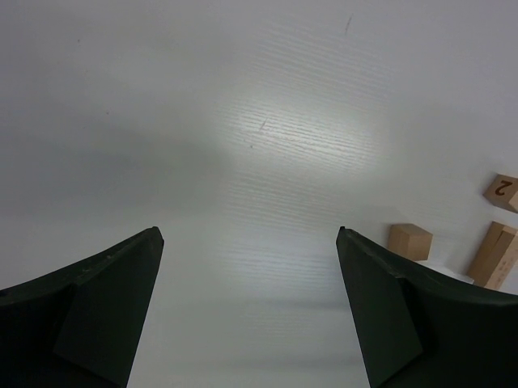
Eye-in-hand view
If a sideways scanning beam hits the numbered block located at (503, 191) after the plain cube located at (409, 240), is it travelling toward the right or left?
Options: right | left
right
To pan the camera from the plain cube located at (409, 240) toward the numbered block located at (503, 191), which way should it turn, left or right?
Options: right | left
right
